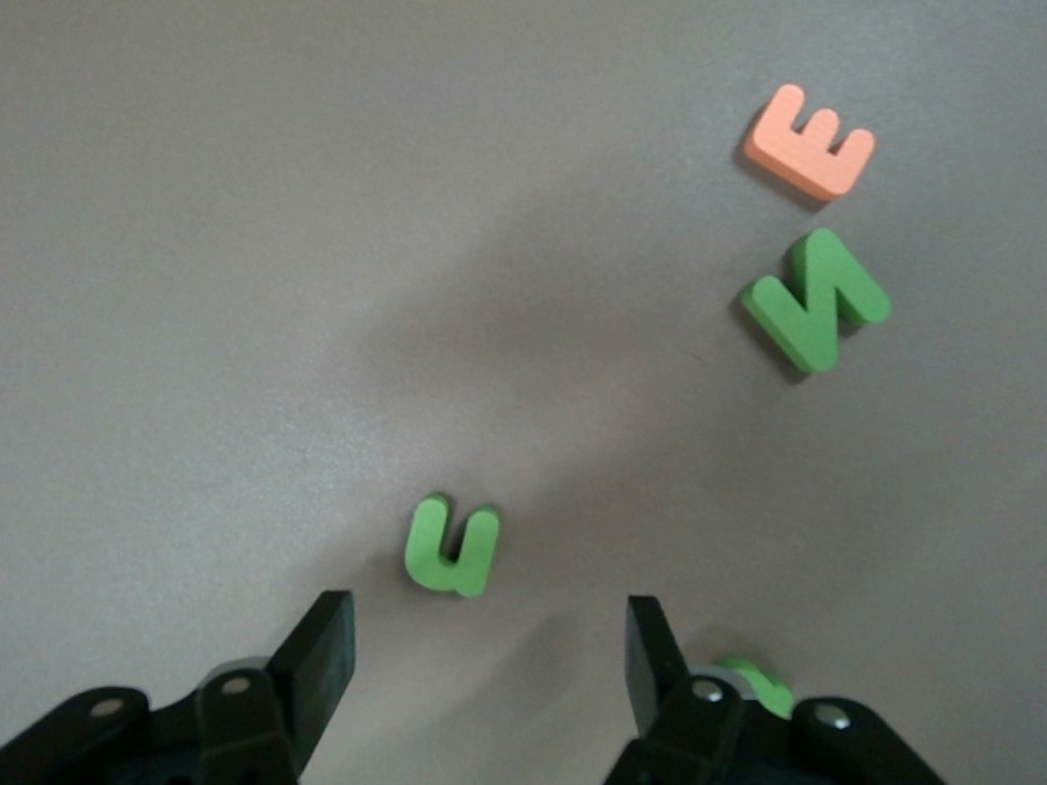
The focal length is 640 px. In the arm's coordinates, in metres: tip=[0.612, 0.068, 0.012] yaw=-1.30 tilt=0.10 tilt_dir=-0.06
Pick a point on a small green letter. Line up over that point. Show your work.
Small green letter: pixel (424, 555)
Going straight down, the gripper lands at: (490, 616)
Offset right in the image ~ -0.018 m
Offset up in the image ~ 0.020 m
Image right, in the arm's axes = (cos(yaw), sin(yaw)) = (cos(-1.30), sin(-1.30)) = (0.267, -0.964)
Image up, in the arm's axes = (-sin(yaw), cos(yaw)) = (0.964, 0.267)
Move = offset right * image right + offset up * image up = -0.018 * (0.267, -0.964) + 0.020 * (0.964, 0.267) = (0.014, 0.023) m
Target = tip + move = (0.612, 0.068) + (0.014, 0.023) = (0.626, 0.091) m
Length of the move = sqrt(0.014**2 + 0.023**2) = 0.027 m
Lined up to begin with (within 0.02 m)? 0.027 >= 0.02, so no
